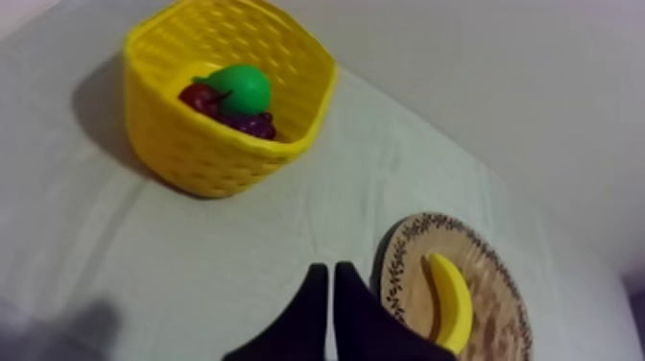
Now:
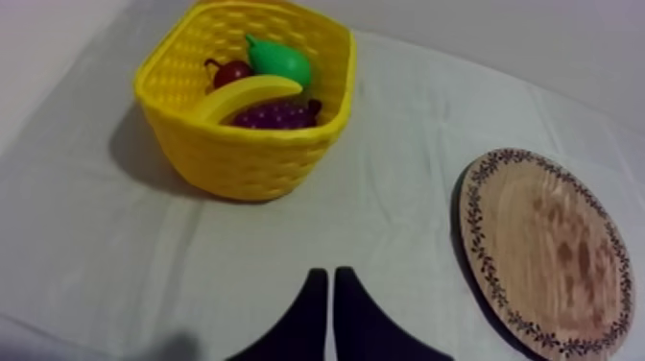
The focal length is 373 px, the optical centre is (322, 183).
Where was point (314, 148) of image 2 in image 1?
[271, 162]
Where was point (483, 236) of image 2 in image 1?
[400, 288]
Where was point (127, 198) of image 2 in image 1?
[74, 153]
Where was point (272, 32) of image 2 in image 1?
[262, 38]
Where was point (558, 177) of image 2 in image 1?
[482, 252]
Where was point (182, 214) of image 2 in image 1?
[124, 186]
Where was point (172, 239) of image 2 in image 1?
[108, 207]
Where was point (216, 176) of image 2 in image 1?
[169, 159]
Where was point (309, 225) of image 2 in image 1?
[242, 232]
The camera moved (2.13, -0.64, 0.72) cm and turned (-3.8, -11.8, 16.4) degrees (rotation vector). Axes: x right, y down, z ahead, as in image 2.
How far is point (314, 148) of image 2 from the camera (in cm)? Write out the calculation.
Match in image 1: (271, 162)
Lens distortion: small
With the camera's turn undone = (271, 162) rotated by (3.8, 11.8, -16.4) degrees = (340, 142)
Parallax in x = 340 − 314 = 26 px
Pixels from centre = 340 − 322 = 18 px
Depth = (focal length × move right − pixels from centre × move ahead) ÷ parallax = (373 × 2.13 − 18 × 0.72) ÷ 26 = (794.49 − 12.96) ÷ 26 = 781.53 ÷ 26 = 30.1 cm
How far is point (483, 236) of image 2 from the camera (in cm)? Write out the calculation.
Match in image 1: (400, 288)
Lens distortion: too large to triangulate
Depth by eye ≈ 37.8 cm
